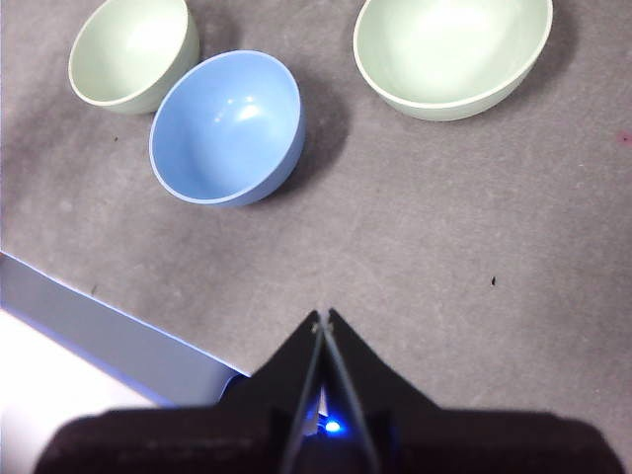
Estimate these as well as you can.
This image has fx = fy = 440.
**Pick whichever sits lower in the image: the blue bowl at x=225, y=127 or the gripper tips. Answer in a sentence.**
The gripper tips are lower in the image.

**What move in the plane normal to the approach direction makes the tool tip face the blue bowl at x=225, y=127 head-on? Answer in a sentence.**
The gripper is lined up with the blue bowl once it moves 91 mm to the left and 15 mm up.

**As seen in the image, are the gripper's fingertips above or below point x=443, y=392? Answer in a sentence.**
The gripper's fingertips appear above point x=443, y=392 in the image.

